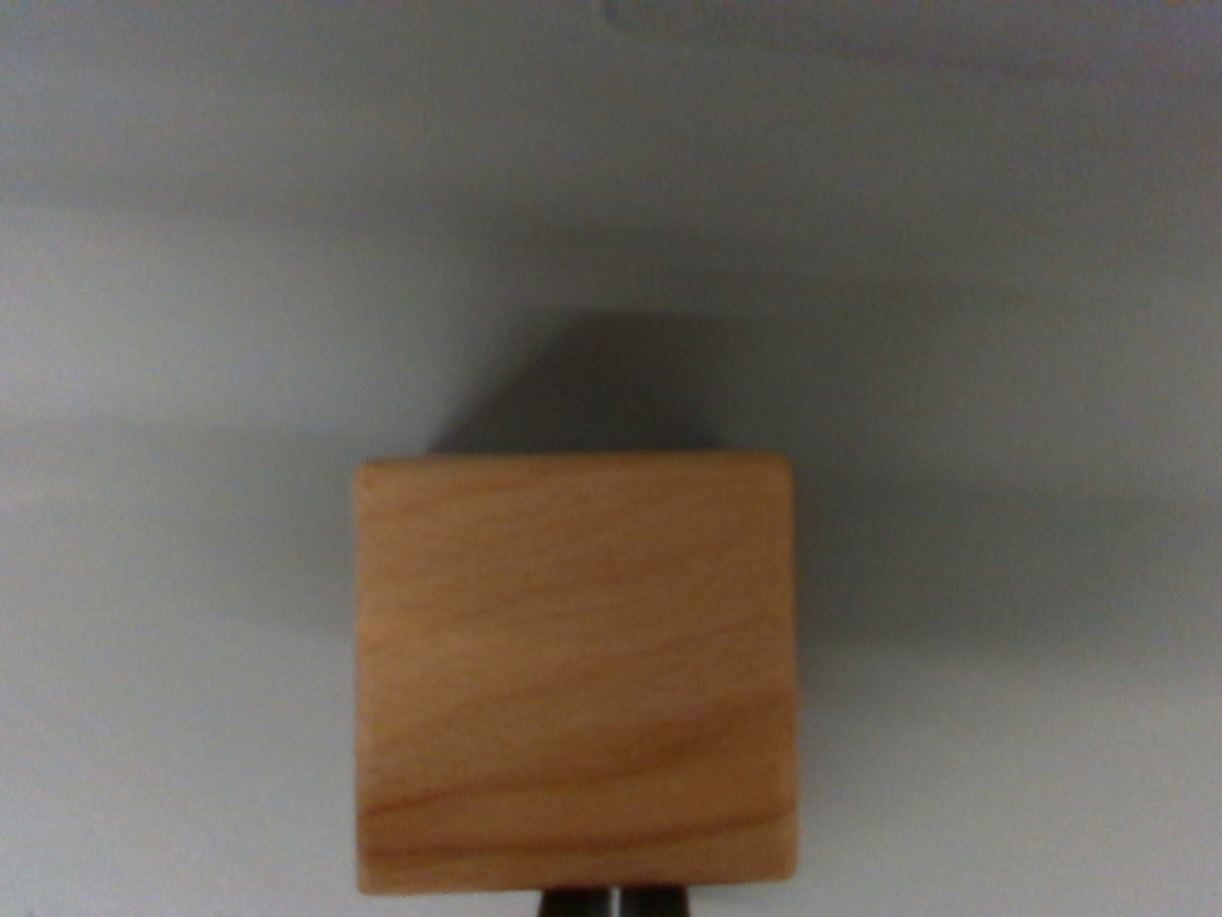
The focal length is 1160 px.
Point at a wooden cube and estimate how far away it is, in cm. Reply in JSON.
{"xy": [579, 692], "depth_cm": 11.5}
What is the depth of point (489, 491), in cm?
11.5
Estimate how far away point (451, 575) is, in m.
0.115
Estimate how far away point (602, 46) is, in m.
0.150
